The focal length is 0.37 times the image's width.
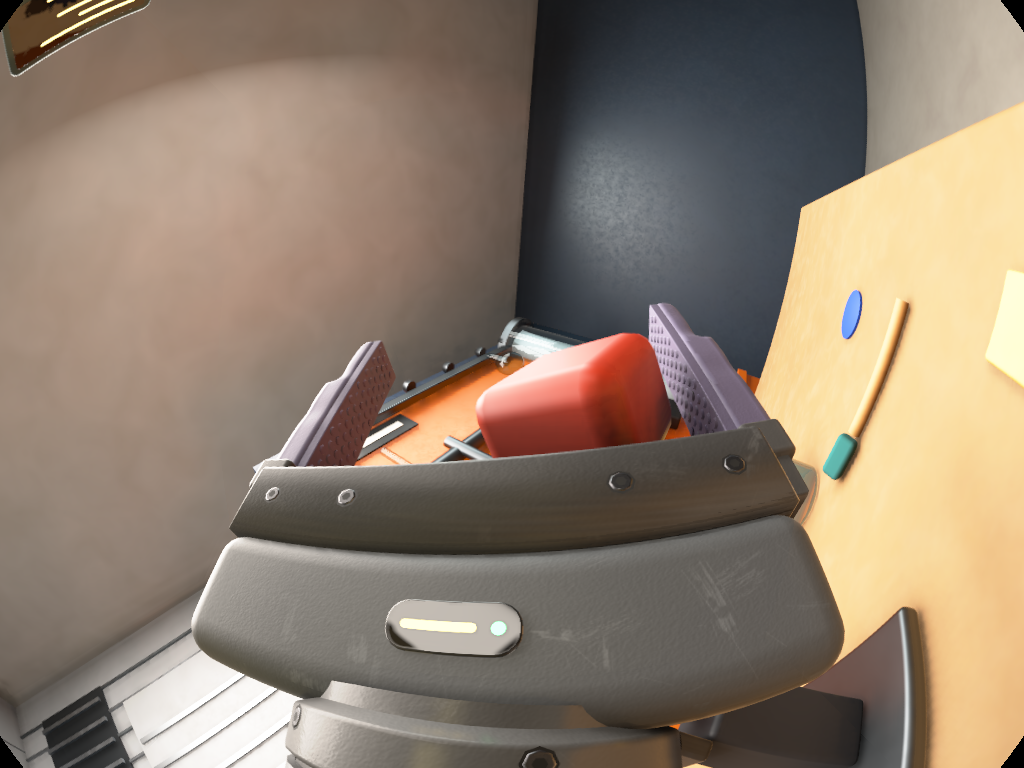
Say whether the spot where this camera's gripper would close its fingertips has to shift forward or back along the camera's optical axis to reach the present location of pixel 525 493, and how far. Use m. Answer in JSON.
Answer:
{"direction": "back", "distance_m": 0.091}

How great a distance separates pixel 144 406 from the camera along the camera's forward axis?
3.902 ft

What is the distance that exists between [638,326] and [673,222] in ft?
3.206

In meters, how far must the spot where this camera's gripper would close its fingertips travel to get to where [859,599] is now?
0.325

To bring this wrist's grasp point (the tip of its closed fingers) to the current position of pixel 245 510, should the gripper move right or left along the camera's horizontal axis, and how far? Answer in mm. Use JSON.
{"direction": "left", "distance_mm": 59}

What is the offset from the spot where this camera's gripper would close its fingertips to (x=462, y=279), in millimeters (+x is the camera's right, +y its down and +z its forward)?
(-412, -850, 2859)

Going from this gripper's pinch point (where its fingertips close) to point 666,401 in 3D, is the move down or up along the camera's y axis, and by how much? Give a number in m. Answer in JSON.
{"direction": "down", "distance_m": 0.022}

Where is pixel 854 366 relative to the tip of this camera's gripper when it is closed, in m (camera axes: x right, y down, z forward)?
(0.430, -0.005, 0.180)

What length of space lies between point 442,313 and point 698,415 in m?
2.965

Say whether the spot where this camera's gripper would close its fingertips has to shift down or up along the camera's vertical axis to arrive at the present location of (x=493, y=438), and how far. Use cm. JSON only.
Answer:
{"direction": "down", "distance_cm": 3.2}

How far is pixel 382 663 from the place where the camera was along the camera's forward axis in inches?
1.49

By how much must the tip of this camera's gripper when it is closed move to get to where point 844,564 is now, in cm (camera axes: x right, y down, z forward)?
(29.7, 17.9, 6.1)

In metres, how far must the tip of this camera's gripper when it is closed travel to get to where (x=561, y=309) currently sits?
3.518

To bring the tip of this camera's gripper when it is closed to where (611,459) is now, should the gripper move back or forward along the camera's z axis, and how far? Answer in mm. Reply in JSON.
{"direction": "back", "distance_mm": 89}

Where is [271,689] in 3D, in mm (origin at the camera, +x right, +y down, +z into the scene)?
(-1188, 1509, 1133)

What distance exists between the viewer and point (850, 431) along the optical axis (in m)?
0.280

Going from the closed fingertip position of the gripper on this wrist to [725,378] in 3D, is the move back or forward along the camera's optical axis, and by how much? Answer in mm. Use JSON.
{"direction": "back", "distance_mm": 59}

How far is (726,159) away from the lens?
7.289 feet

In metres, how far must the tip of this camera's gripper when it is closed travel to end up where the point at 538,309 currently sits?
3.641

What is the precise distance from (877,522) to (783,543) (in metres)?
0.313
